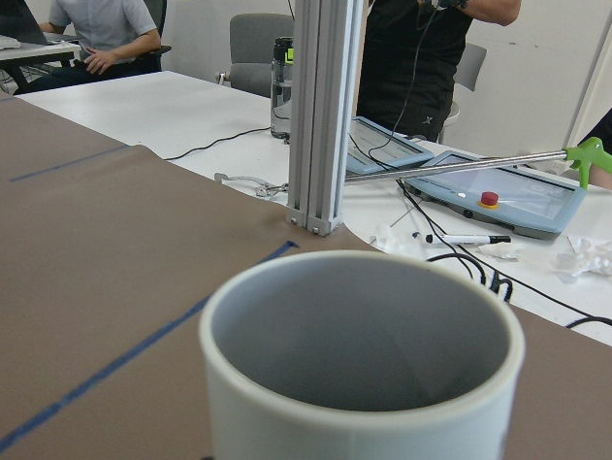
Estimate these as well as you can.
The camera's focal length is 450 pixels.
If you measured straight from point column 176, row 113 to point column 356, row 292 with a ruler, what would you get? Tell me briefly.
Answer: Estimated: 124.8 cm.
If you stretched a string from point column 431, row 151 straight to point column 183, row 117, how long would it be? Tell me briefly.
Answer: Around 67.8 cm, point to point.
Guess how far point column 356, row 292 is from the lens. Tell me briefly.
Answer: Approximately 13.9 cm.
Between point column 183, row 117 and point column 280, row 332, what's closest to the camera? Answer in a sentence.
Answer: It looks like point column 280, row 332 is nearer.
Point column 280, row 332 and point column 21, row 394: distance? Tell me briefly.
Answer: 30.4 cm
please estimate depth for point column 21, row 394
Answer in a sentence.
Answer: It's roughly 33.9 cm from the lens.
